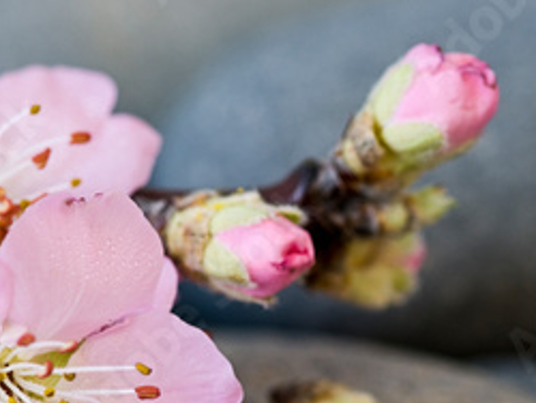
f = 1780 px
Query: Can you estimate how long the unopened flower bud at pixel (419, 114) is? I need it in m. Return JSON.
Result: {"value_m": 0.013}
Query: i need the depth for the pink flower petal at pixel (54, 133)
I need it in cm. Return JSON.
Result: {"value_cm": 14.3}
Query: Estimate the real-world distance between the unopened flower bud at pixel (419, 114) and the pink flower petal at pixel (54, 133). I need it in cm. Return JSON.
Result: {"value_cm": 3.0}
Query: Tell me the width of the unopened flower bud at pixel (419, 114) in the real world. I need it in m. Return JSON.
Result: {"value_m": 0.008}
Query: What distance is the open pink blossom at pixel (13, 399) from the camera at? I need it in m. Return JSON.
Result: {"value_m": 0.129}
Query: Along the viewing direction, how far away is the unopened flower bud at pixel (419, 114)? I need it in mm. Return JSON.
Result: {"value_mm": 131}
